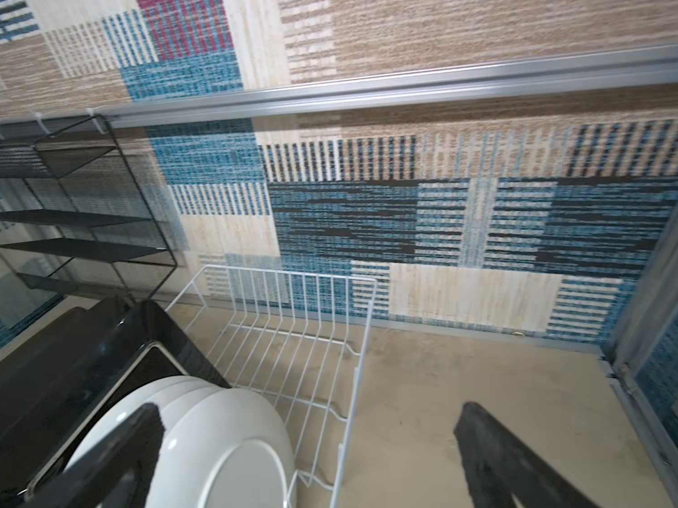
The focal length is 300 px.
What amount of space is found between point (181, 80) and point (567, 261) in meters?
0.633

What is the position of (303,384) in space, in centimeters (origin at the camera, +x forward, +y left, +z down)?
(48.2, 5.9, 19.4)

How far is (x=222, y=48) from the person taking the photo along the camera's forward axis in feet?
1.348

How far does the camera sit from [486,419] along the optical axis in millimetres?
87

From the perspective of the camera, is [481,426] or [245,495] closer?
[481,426]

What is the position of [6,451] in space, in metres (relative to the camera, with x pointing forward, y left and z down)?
(0.212, 0.257, 0.143)

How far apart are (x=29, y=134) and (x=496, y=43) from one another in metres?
0.766

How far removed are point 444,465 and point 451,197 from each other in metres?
0.333

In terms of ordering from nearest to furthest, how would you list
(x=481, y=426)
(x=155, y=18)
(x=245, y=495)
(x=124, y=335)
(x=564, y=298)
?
(x=481, y=426) → (x=245, y=495) → (x=124, y=335) → (x=155, y=18) → (x=564, y=298)

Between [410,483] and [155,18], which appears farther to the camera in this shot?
[155,18]

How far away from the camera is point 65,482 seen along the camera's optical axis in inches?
2.34

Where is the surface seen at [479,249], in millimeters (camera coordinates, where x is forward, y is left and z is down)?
(502, -218, -6)

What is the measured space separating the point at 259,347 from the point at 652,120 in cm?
60.5

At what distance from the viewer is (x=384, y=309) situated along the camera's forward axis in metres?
0.604

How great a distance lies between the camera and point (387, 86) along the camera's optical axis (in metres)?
0.360

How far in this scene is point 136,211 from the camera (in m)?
0.613

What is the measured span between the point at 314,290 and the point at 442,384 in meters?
0.271

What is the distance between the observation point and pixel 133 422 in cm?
7.8

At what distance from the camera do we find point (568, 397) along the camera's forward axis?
0.451 metres

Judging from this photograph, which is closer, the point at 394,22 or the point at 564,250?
the point at 394,22

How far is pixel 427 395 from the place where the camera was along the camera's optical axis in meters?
0.461

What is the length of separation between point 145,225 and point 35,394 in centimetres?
41.0

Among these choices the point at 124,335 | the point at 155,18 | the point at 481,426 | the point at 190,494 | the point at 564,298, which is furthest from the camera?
the point at 564,298
